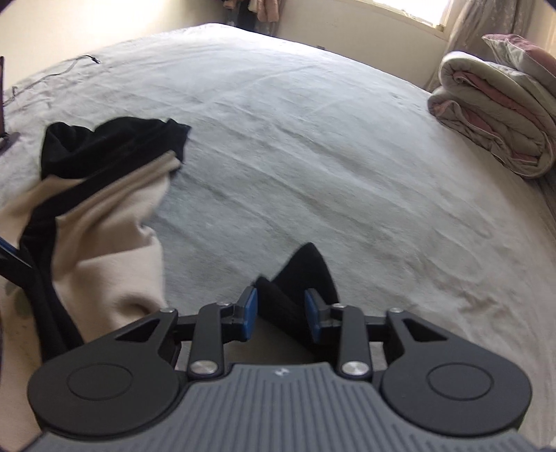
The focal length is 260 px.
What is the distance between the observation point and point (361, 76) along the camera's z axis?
798 millimetres

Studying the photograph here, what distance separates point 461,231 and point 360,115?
12.62 inches

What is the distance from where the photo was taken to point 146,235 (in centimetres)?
17.8

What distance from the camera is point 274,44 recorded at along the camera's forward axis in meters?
1.01

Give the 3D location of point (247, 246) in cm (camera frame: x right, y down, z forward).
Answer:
(-2.8, 1.4, 21.7)

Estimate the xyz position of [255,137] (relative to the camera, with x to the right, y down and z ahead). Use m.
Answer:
(-0.034, -0.128, 0.341)

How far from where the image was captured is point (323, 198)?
0.28 m

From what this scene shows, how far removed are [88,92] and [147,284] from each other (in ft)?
1.88

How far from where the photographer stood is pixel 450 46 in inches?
50.03

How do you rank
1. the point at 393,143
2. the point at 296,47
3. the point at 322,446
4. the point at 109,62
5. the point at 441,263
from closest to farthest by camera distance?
the point at 322,446 → the point at 441,263 → the point at 393,143 → the point at 109,62 → the point at 296,47

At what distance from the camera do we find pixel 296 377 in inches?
2.13

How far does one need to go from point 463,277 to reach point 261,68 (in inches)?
26.86

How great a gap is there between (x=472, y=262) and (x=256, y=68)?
2.206 ft

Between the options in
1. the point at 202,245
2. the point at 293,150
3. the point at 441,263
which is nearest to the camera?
the point at 202,245

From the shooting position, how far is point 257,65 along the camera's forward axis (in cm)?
63.6

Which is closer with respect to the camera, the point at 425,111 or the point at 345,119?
the point at 345,119

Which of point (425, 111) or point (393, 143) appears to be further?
point (425, 111)

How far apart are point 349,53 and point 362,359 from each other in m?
2.52

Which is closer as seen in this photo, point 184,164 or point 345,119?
point 184,164

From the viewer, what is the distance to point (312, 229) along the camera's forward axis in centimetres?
24.4

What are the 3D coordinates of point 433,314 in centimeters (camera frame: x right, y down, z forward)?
(14.1, 7.7, 19.8)

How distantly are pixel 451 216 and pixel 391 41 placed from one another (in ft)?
7.19

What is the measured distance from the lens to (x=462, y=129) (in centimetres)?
62.1
